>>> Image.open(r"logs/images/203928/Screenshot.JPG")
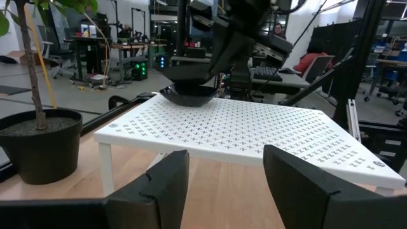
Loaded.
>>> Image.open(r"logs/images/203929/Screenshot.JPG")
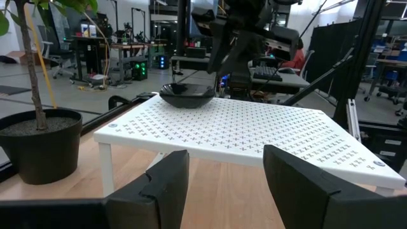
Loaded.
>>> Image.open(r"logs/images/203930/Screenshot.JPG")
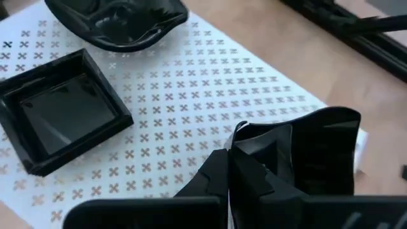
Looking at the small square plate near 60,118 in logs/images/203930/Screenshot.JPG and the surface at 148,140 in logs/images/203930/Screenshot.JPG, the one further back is the surface at 148,140 in logs/images/203930/Screenshot.JPG.
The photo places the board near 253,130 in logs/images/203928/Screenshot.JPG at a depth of 27.8 cm.
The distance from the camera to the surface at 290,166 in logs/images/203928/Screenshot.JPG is 7.8 cm.
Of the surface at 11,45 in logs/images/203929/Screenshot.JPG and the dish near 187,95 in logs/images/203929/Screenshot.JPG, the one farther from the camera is the surface at 11,45 in logs/images/203929/Screenshot.JPG.
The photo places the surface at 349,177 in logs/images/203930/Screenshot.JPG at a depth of 12.5 cm.
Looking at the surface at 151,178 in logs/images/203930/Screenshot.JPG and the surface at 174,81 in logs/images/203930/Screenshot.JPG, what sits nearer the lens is the surface at 151,178 in logs/images/203930/Screenshot.JPG.
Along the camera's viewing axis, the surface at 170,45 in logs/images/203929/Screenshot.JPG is 413.6 cm out.
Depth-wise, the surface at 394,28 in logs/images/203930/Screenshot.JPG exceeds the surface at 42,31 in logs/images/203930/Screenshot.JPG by 22.4 cm.
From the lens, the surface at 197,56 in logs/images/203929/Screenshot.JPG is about 120.9 cm away.
